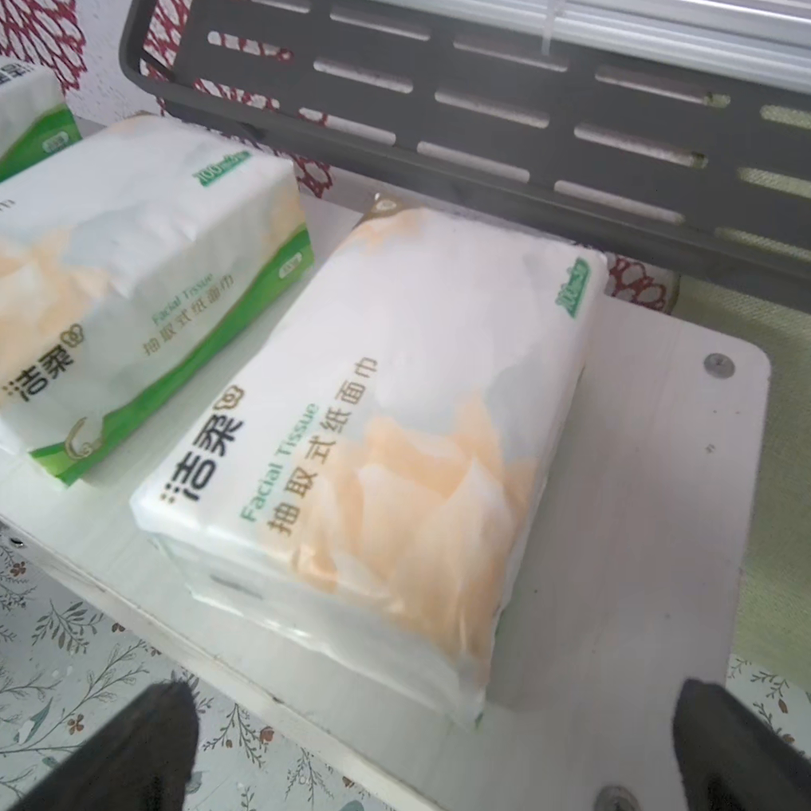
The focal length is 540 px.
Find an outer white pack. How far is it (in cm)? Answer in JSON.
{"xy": [341, 497], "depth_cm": 12.0}
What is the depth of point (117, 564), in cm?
17.2
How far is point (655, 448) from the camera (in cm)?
20.0
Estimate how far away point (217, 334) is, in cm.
21.6
